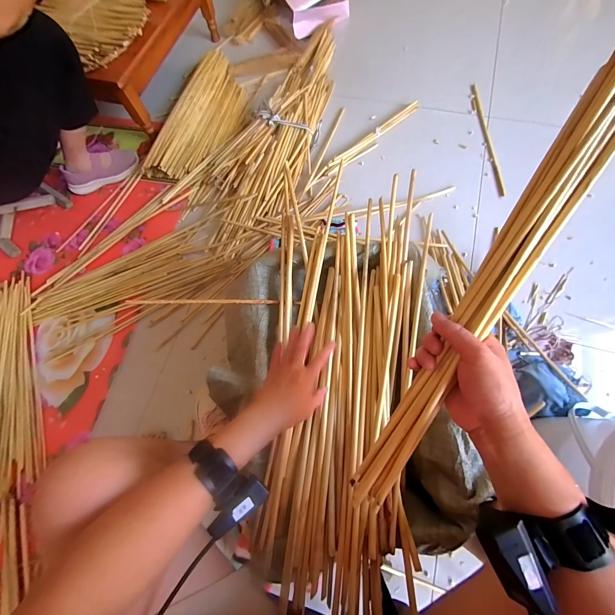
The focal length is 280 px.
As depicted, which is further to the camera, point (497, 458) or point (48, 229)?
point (48, 229)

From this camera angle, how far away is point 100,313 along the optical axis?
2.828 feet

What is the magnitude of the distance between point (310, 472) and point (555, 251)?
0.969m

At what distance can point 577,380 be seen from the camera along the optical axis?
69.3 cm

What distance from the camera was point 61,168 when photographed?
0.952m

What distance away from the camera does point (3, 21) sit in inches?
24.28

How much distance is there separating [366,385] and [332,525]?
0.689 feet

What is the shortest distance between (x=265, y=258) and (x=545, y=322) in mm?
793

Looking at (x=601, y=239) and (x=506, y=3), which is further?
(x=506, y=3)

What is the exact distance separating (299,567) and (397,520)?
15.5 cm

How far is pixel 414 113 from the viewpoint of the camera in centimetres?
102.2

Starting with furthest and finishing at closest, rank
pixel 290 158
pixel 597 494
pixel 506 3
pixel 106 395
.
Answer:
pixel 506 3 > pixel 290 158 > pixel 106 395 > pixel 597 494

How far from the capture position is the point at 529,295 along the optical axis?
2.650 ft

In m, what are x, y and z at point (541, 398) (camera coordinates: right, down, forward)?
(0.548, 0.214, 0.649)

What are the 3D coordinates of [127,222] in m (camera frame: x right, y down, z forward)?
(-0.629, -0.296, 0.967)

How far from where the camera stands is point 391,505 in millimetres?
406

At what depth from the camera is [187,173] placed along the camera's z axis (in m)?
1.006

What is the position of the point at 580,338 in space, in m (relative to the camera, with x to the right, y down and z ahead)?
(0.719, 0.082, 0.729)

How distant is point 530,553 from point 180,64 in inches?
68.06

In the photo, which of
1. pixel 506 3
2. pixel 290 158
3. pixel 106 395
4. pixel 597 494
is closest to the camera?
pixel 597 494

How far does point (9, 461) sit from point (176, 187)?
93.3 centimetres

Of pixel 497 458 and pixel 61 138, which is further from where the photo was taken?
pixel 61 138

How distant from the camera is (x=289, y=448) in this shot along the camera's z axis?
1.513ft
